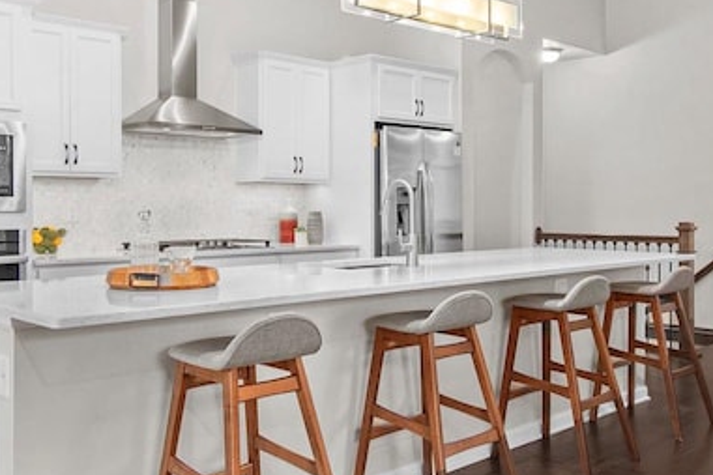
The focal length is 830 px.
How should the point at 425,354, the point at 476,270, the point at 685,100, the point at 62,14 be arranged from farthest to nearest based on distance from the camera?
the point at 685,100, the point at 62,14, the point at 476,270, the point at 425,354

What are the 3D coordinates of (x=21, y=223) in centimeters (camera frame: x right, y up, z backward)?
(-174, 7, -428)

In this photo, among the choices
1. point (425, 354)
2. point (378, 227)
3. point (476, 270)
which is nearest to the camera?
point (425, 354)

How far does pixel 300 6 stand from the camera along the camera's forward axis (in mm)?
6305

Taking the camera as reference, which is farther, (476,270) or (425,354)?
(476,270)

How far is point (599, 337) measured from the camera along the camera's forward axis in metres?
3.80

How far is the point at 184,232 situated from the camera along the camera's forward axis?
5552 millimetres

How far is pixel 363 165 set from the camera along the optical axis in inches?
233

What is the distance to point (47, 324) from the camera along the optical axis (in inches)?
85.1

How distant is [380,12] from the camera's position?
3624 millimetres

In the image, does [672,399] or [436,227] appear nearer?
[672,399]

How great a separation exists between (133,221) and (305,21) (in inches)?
85.3

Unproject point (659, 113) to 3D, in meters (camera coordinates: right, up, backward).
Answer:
(2.88, 1.18, -7.83)

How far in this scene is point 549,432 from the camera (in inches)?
166

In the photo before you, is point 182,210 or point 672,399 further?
point 182,210

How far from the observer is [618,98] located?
811 cm

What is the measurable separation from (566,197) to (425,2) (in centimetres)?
529

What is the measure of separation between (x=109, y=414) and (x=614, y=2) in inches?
275

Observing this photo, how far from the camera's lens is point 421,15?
12.3ft

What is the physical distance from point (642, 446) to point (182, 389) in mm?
2497

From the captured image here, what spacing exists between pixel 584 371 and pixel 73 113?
3.14 metres

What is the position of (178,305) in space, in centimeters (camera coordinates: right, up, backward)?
(-52, -20, -242)

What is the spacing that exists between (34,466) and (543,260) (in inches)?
104
